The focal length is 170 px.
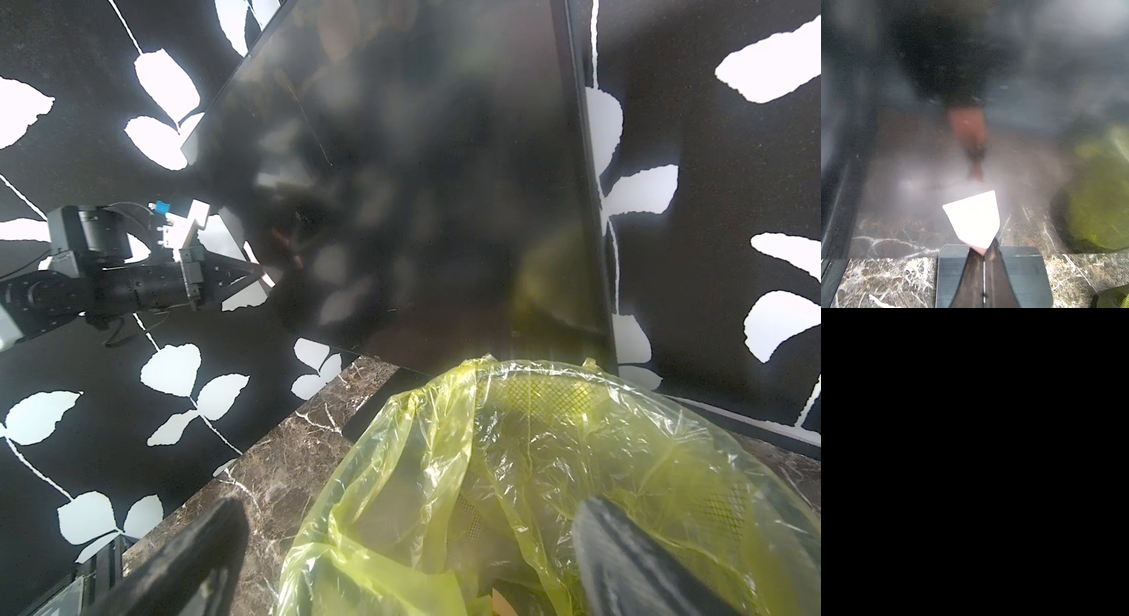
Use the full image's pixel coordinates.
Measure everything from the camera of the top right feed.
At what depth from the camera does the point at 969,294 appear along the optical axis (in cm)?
6.2

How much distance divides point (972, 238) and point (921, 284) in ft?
1.042

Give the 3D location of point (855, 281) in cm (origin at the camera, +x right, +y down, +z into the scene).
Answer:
(-20.0, 20.0, 29.9)

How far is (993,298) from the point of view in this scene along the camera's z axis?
61mm

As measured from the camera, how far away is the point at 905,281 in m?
0.321

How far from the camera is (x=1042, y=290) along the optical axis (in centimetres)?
38.5

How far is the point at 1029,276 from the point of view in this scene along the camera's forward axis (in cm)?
39.4

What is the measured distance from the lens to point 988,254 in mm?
80

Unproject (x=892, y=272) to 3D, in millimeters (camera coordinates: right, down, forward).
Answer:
(-149, 201, 321)

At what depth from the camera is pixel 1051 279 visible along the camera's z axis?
0.418 meters

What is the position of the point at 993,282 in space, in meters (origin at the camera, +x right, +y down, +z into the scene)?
(0.007, 0.045, 0.066)

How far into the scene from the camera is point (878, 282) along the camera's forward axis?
1.011 feet

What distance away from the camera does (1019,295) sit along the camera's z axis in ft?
1.197
